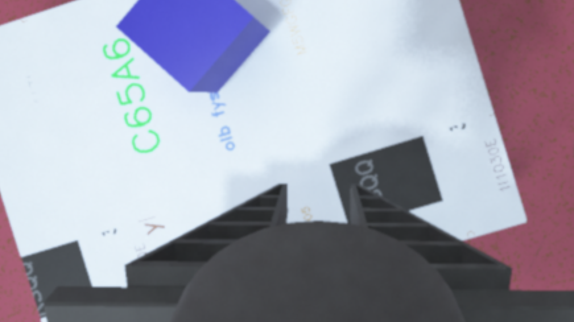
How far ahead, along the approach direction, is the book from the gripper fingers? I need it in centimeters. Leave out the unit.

2.3

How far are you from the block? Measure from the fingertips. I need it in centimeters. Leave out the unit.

7.4

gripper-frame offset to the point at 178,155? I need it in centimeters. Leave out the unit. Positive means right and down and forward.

[-5.7, -0.9, 2.1]

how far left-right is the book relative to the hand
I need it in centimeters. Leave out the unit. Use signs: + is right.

-1.3

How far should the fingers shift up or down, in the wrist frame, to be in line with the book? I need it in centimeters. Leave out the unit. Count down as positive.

-2.6

